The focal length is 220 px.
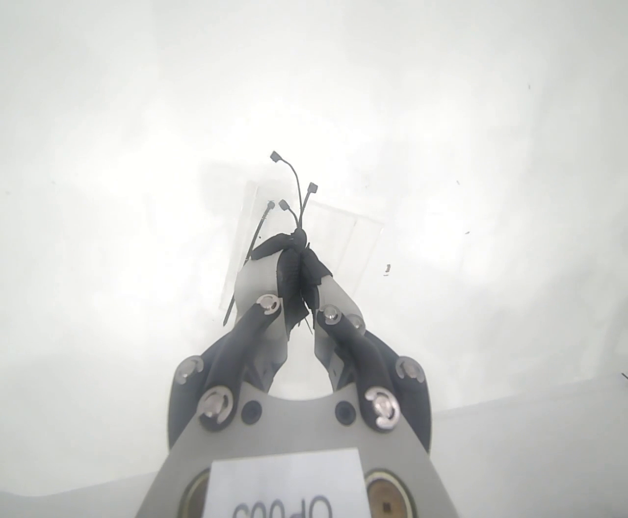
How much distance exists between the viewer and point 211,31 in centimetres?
14.2

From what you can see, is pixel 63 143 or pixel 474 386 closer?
pixel 63 143

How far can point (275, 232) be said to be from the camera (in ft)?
0.607

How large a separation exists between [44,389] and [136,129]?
0.271 meters

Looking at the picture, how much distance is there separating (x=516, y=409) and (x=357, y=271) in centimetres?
30.4

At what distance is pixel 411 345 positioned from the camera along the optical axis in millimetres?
235

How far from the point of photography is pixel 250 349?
78mm

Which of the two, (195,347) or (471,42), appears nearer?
(471,42)

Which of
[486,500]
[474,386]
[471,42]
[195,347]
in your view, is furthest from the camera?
[486,500]

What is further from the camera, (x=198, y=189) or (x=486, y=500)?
(x=486, y=500)

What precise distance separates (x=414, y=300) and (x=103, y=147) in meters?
0.289

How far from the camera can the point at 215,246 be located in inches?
7.29

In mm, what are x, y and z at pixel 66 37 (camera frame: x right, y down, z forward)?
(-148, -139, 137)

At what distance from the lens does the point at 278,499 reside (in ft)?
0.148

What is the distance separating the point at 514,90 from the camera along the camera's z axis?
0.541 ft

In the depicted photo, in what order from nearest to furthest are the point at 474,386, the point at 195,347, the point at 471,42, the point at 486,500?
the point at 471,42, the point at 195,347, the point at 474,386, the point at 486,500

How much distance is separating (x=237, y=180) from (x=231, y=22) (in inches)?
3.79

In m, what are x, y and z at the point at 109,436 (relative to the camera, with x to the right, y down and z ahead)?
(-0.216, 0.202, 0.245)

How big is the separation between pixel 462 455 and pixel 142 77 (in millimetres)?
541

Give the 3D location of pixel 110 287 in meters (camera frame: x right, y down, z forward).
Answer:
(-0.167, 0.026, 0.190)

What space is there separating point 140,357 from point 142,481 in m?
0.196

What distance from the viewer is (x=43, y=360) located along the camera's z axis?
0.682 feet

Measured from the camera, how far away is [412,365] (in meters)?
0.075
